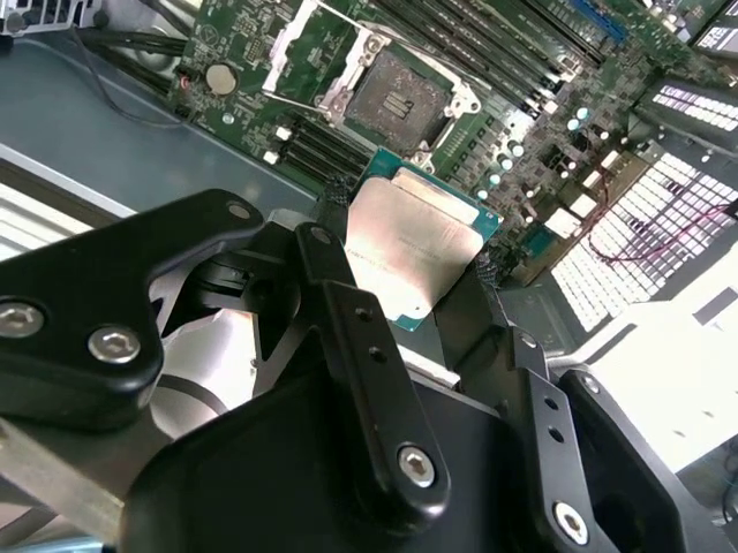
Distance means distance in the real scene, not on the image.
measured distance the point at <541, 206> to the point at <159, 42>:
12.0 inches
closer one (the point at <159, 42>, the point at <469, 360>):
The point at <469, 360>
the point at <541, 206> camera depth:
14.1 inches
camera-to-point at <407, 290> distance:
6.0 inches
